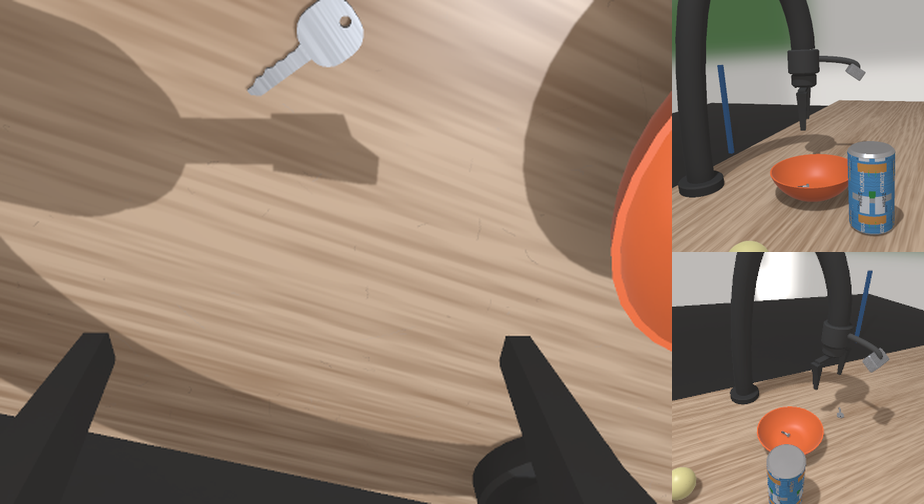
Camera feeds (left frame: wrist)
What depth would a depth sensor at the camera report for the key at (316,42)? 18.5 centimeters, roughly.
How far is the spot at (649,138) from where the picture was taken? It's roughly 16.6 centimeters from the lens.
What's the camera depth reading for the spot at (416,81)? About 19.7 centimeters from the camera.
